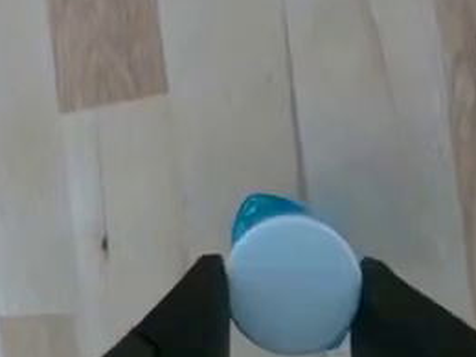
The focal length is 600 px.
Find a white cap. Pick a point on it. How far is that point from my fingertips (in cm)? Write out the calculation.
Where the fingertips would meet: pixel (290, 282), depth ≈ 10.9 cm
White cap: pixel (294, 273), depth ≈ 9.5 cm
Forward = object depth − fingertip depth = 9.5 − 10.9 = -1.4 cm
Right of the fingertips ≈ -0.1 cm
Down from the fingertips ≈ -0.4 cm
Total distance = √(forward² + right² + down²) = √((-1.4)² + (-0.1)² + (-0.4)²) = 1.5 cm
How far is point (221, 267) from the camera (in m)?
0.099
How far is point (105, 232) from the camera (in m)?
0.216
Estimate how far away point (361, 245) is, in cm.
18.0
